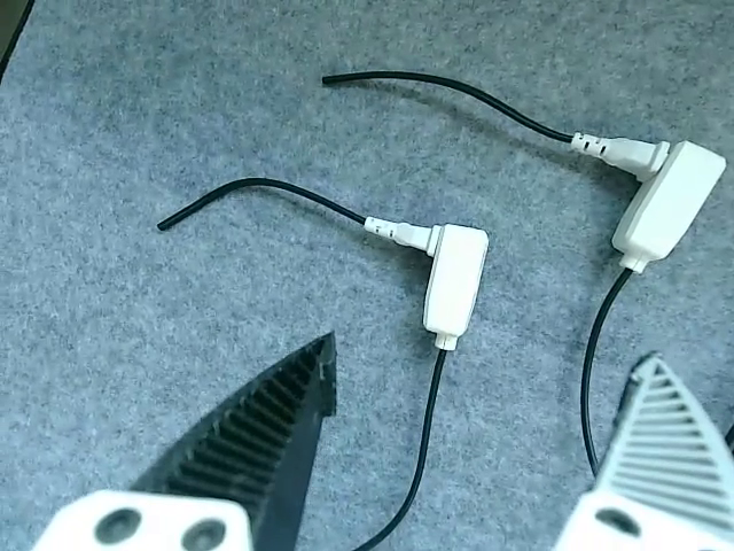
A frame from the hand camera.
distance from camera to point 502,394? The depth is 0.248 m.
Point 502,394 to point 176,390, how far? It comes to 0.170 m.
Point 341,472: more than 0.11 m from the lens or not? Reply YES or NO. YES
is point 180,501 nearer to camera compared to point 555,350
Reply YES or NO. YES
